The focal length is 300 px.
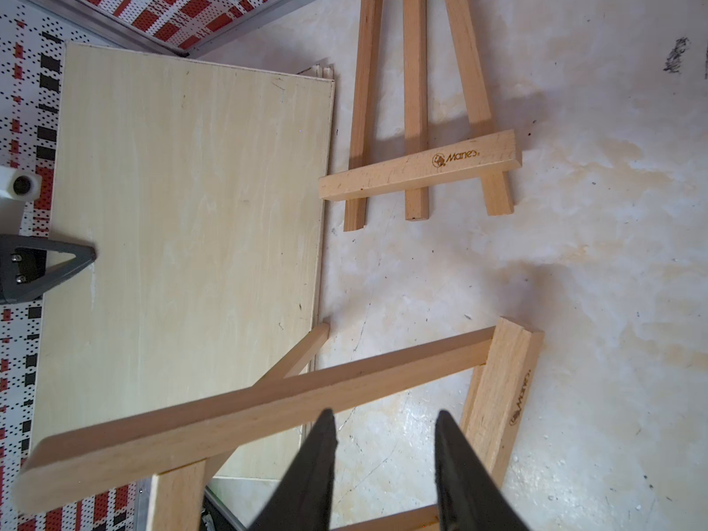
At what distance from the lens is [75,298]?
367mm

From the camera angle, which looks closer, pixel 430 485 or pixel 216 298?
pixel 430 485

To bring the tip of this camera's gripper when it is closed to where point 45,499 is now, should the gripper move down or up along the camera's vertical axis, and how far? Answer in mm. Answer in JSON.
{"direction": "down", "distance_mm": 22}

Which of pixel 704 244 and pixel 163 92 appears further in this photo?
pixel 163 92

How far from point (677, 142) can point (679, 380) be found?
146 millimetres

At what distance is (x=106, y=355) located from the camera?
14.52 inches

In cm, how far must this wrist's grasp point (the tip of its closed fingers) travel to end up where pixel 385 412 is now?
24.1

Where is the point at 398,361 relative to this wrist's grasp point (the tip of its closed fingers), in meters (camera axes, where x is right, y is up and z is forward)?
(0.018, -0.003, 0.078)

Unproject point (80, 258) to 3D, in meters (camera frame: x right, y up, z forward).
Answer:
(-0.301, 0.007, 0.355)

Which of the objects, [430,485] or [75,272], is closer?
[430,485]

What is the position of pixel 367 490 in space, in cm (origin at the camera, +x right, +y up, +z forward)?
(1.7, -22.9, 32.8)

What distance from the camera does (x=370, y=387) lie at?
16.1cm

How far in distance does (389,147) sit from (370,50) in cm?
9.0

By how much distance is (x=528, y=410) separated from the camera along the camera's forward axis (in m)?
0.232

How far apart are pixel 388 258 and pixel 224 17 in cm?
53.7

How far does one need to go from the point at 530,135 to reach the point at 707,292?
0.501 feet

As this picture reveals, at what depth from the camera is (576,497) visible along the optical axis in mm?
211

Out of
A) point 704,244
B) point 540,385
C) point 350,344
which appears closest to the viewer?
point 704,244

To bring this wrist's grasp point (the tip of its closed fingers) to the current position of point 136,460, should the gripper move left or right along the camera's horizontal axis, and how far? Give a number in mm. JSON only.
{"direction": "left", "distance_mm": 88}

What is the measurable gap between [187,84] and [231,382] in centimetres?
32.8

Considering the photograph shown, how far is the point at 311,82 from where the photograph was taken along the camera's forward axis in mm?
364

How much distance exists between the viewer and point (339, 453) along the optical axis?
0.354m

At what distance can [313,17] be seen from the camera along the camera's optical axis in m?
0.392

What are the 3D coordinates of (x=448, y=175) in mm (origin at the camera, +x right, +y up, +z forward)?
(78, 69, 237)

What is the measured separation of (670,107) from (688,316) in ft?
0.425

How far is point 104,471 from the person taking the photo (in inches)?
4.45

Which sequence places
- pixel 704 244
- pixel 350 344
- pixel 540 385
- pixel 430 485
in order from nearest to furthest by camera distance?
1. pixel 704 244
2. pixel 540 385
3. pixel 430 485
4. pixel 350 344
